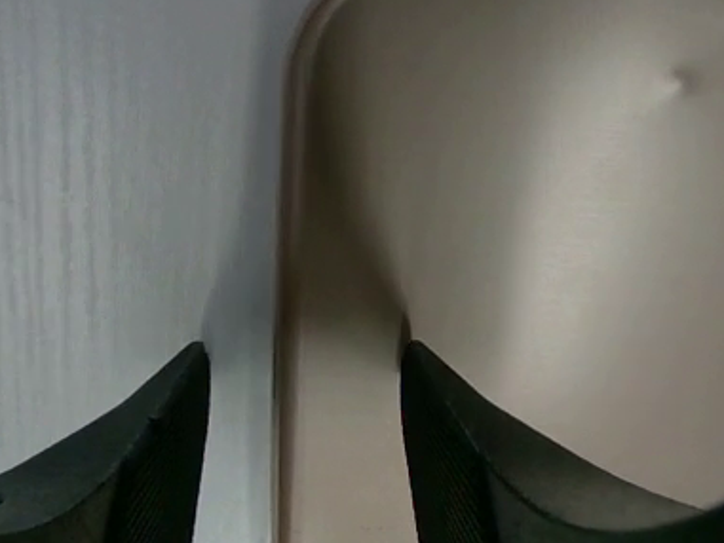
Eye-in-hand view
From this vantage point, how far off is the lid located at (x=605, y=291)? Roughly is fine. 152 millimeters
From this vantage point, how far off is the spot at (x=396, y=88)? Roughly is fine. 133 millimeters
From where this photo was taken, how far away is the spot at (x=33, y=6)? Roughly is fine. 124 millimeters
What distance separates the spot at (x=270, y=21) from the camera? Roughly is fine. 127 millimeters
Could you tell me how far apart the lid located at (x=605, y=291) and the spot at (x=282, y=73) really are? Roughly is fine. 77 millimeters
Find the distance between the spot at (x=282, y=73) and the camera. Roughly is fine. 131 millimeters
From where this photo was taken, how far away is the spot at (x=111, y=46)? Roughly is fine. 128 millimeters
